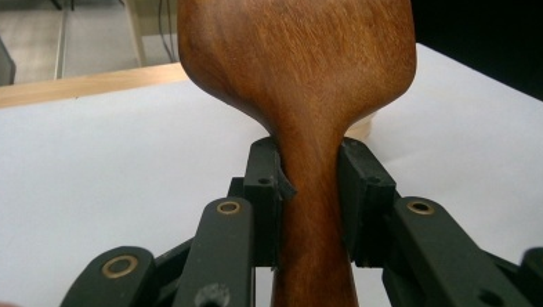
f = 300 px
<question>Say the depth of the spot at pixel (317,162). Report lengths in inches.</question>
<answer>3.4 inches</answer>
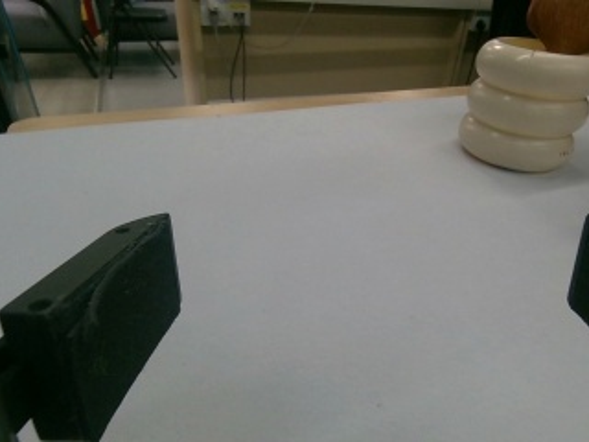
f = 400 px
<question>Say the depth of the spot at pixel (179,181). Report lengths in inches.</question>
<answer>12.2 inches</answer>
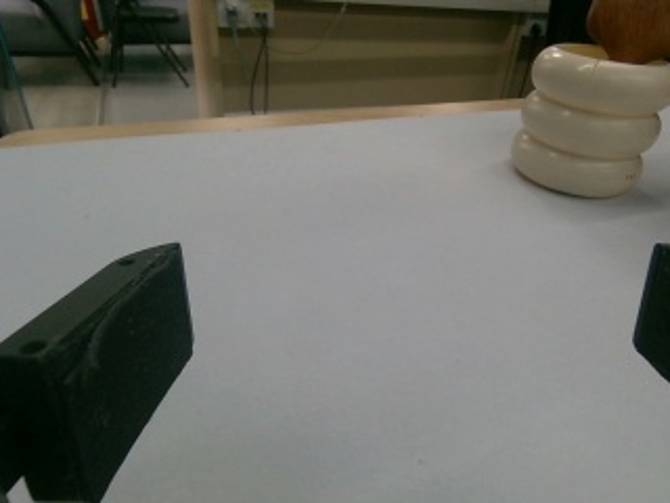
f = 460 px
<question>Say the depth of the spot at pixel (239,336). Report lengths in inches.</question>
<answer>8.2 inches</answer>
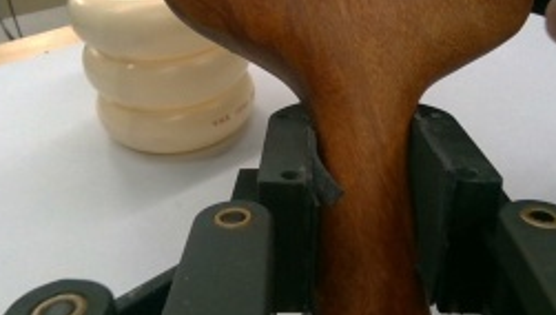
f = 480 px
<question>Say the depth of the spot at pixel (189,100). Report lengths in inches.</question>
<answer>11.1 inches</answer>
